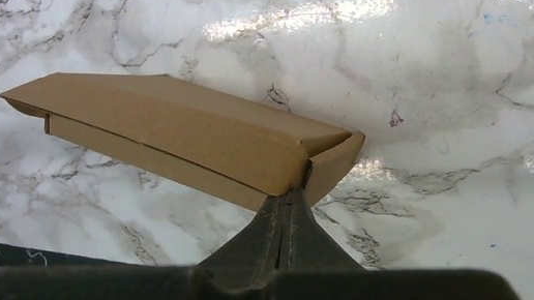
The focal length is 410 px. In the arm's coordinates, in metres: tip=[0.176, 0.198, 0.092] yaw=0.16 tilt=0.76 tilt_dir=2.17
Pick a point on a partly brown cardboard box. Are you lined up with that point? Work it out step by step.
Partly brown cardboard box: pixel (238, 149)
Spot straight below the gripper: (312, 181)
Offset right in the image: about -0.017 m
Offset up in the image: about 0.018 m
Image right, in the arm's axes = (cos(yaw), sin(yaw)) = (cos(0.16), sin(0.16)) = (0.987, 0.159)
Image up, in the arm's axes = (-sin(yaw), cos(yaw)) = (-0.159, 0.987)
Move = offset right * image right + offset up * image up = -0.017 * (0.987, 0.159) + 0.018 * (-0.159, 0.987) = (-0.020, 0.015) m
New position = tip + move = (0.176, 0.198) + (-0.020, 0.015) = (0.156, 0.213) m
Distance to move = sqrt((-0.020)^2 + 0.015^2) = 0.025 m
Lined up (within 0.02 m)? 0.025 >= 0.02, so no
